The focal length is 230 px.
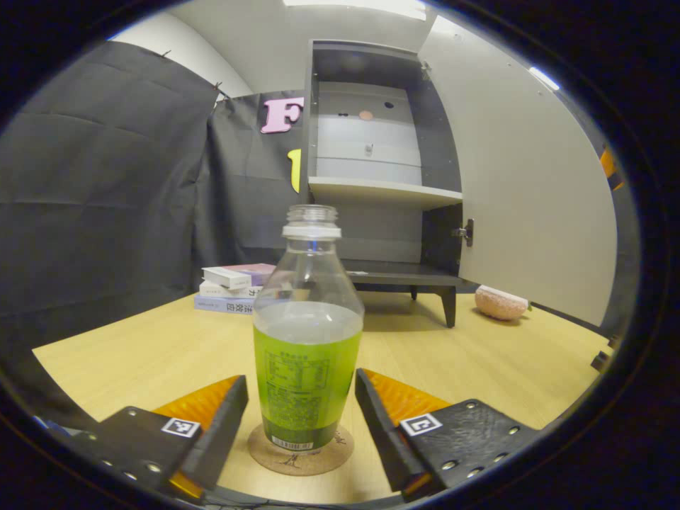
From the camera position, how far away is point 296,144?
100.3cm

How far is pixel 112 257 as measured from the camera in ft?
1.590

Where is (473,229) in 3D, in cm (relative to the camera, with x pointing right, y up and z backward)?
(27.0, 5.7, -39.4)

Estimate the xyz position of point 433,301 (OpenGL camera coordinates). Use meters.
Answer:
(0.317, -0.170, -0.699)

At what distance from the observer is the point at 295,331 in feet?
0.339

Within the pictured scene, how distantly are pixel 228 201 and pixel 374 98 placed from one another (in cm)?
83.3

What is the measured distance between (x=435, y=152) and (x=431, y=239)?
0.940ft

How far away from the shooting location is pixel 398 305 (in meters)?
0.639

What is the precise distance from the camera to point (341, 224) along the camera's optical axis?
65.7cm

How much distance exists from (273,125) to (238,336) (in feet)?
3.891

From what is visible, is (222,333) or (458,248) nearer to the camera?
(222,333)

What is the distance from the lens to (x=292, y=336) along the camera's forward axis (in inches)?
4.03

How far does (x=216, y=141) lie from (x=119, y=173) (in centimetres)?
59.1

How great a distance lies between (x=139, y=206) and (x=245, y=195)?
19.40 inches

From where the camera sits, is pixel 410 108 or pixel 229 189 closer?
pixel 410 108

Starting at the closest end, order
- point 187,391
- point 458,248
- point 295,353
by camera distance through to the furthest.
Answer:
point 295,353 < point 187,391 < point 458,248

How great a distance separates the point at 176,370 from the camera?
8.51 inches

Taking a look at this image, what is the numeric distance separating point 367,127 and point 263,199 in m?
0.585

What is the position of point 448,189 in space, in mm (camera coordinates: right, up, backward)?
(285, 186, -514)

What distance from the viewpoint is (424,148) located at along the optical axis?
62.7 centimetres

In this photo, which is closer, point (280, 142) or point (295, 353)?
point (295, 353)

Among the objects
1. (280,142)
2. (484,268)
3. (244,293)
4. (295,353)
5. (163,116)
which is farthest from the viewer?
(280,142)

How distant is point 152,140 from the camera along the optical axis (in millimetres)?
591
